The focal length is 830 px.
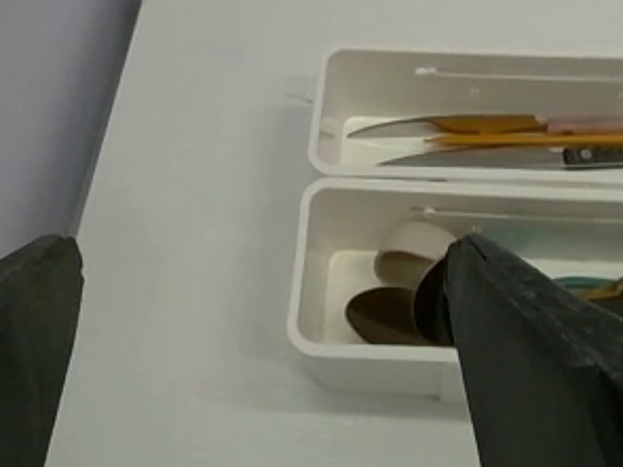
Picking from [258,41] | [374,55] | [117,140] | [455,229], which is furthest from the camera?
[258,41]

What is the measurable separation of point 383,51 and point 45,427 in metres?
0.379

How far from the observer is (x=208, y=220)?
0.491 m

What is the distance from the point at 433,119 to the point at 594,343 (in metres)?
0.423

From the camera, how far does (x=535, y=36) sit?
0.557m

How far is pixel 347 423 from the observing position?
421 mm

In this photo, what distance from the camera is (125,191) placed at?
0.506 m

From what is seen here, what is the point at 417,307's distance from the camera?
39.1cm

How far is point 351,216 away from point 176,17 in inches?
9.49

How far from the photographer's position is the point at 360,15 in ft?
1.897

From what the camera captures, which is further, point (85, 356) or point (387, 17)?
point (387, 17)

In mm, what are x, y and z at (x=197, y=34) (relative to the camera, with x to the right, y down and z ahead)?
(-82, -142, 579)

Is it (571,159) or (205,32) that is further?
(205,32)

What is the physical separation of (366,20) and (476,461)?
0.312m

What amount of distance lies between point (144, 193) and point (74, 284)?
0.360 m

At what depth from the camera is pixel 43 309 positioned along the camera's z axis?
0.426ft

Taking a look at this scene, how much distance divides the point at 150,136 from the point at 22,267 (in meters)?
0.415

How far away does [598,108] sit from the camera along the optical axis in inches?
19.33

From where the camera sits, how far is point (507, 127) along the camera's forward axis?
0.501 metres

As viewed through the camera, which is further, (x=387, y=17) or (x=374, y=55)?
(x=387, y=17)

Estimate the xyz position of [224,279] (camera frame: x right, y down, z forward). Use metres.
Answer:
(-0.049, 0.025, 0.469)

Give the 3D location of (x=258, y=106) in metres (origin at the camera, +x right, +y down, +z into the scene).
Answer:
(-0.035, -0.084, 0.537)

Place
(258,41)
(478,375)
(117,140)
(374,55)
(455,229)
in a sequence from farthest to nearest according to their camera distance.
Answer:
(258,41)
(117,140)
(374,55)
(455,229)
(478,375)
